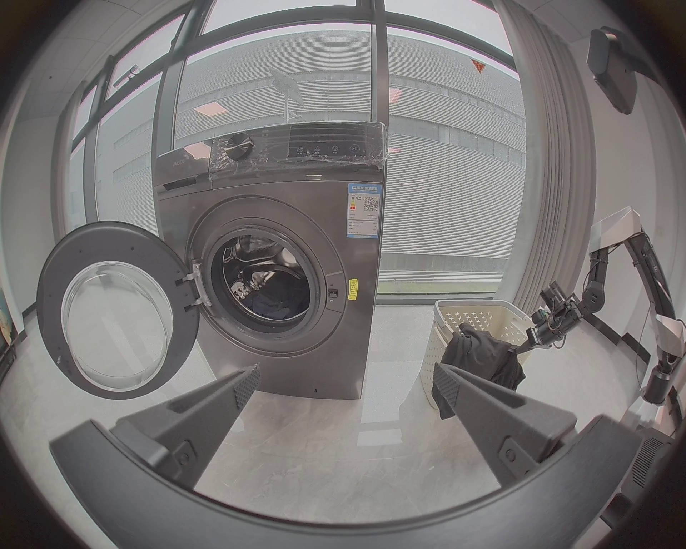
Prompt: Determine whether pixel (x=212, y=324) is positioned farther from the camera than pixel (x=189, y=274).
Response: Yes

Prompt: Could you estimate how far pixel (x=268, y=437) is from the camera? Reply in plain English.
Response: I'd estimate 0.454 meters.

Prompt: Checking: how far is pixel (x=215, y=207) from my camera right now? Reply in plain English.
Response: The camera is 0.362 meters from pixel (x=215, y=207).

Prompt: Guess how far pixel (x=436, y=416) is from the lens. Reply in plain English.
Response: About 0.524 meters from the camera.

Prompt: Is pixel (x=466, y=215) nearer to the point the photo was taken from than pixel (x=385, y=380)?
Response: No

Prompt: Say how far pixel (x=212, y=324) is from pixel (x=189, y=274). Reply in plain English.
Response: Roughly 0.178 meters.

Prompt: What is the direct line distance between pixel (x=436, y=416) and pixel (x=268, y=437)? Reply in plain English.
Response: Somewhere around 0.591 meters.

